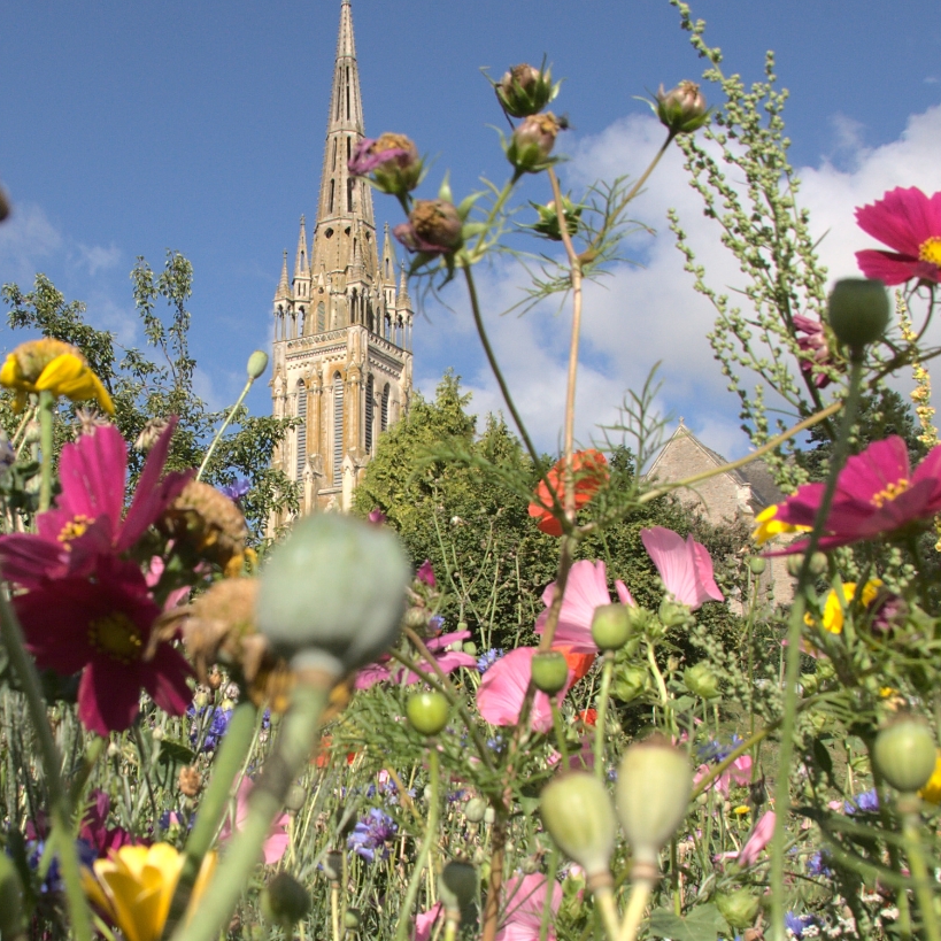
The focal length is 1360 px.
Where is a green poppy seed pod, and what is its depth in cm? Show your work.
Position in the image: (333, 593)
Edges: (294, 661), (373, 526)
Span in the image = √((373 − 294)² + (661 − 526)²) = 156 px
True span ≈ 2.9 cm
Distance = focal length × true span / span in the image = 1360 × 2.9 / 156 = 25.3 cm
